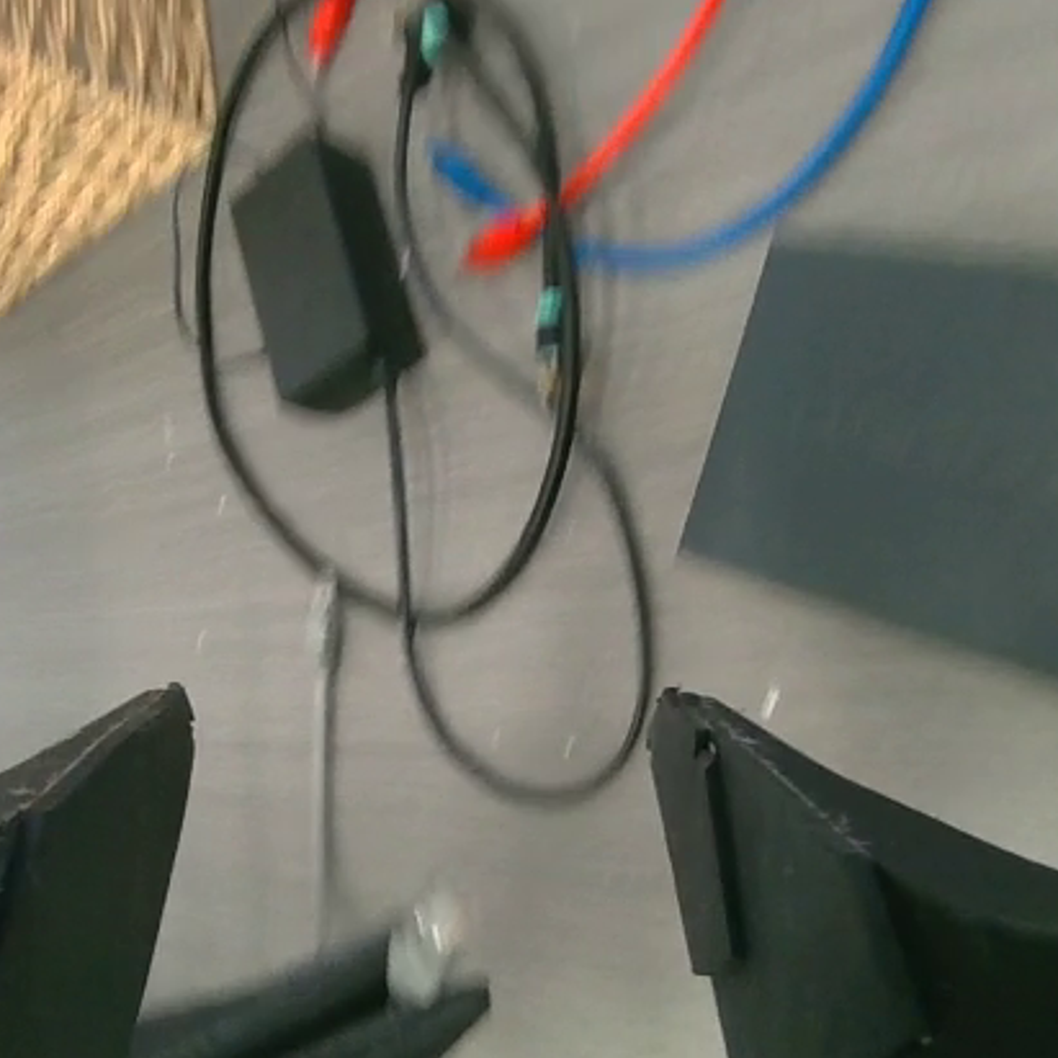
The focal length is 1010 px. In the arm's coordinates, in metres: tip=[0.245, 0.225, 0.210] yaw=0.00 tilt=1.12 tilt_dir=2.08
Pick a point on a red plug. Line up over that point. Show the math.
Red plug: at (325, 39)
Where the gripper would land: (917, 686)
Error right in the picture ~ -0.242 m
Error up in the picture ~ 0.281 m
Picture right, in the arm's axes = (cos(yaw), sin(yaw)) = (cos(0.00), sin(0.00)) = (1.000, 0.000)
Picture up, in the arm's axes = (-sin(yaw), cos(yaw)) = (0.000, 1.000)
Move = error right * picture right + error up * picture up = -0.242 * (1.000, 0.000) + 0.281 * (0.000, 1.000) = (-0.242, 0.281) m
Target = tip + move = (0.245, 0.225) + (-0.242, 0.281) = (0.003, 0.506) m
Length of the move = sqrt((-0.242)**2 + 0.281**2) = 0.371 m
Lined up before the move (within 0.02 m)? 0.371 >= 0.02, so no
